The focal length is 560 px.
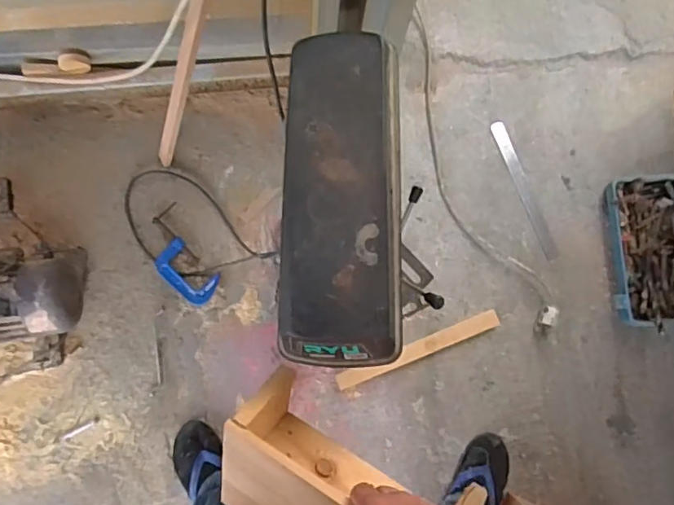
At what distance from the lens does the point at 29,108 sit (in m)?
1.159

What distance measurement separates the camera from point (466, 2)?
127.1 centimetres

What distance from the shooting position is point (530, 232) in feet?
4.035

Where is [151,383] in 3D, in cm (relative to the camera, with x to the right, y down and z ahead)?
(-38.0, 26.9, 114.8)

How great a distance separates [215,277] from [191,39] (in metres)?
0.502

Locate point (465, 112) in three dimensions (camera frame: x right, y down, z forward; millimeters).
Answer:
(289, -313, 1249)

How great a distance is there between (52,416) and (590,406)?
113.2 cm

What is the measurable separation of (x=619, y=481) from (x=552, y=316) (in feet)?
1.260

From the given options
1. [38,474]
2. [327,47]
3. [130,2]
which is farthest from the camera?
[38,474]

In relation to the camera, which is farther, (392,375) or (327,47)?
(392,375)

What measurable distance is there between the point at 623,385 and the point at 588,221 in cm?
36.6

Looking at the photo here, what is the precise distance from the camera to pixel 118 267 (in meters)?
1.179

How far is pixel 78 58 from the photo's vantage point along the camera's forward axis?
1046 mm

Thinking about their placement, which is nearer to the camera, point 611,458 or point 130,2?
point 130,2

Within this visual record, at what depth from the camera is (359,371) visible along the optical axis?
3.862 feet

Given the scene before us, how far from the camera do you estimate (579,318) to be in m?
1.216

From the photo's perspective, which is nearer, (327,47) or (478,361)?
(327,47)

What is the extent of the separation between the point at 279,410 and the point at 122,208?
2.195 ft

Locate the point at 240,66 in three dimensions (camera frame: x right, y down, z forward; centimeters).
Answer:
(-19.7, -38.2, 114.4)

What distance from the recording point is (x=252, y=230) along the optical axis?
1190 mm

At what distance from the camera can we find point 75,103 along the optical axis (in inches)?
46.54

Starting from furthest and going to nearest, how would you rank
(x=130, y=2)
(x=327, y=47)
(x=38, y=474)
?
(x=38, y=474), (x=130, y=2), (x=327, y=47)

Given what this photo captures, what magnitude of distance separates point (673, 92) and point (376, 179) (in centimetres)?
103.5
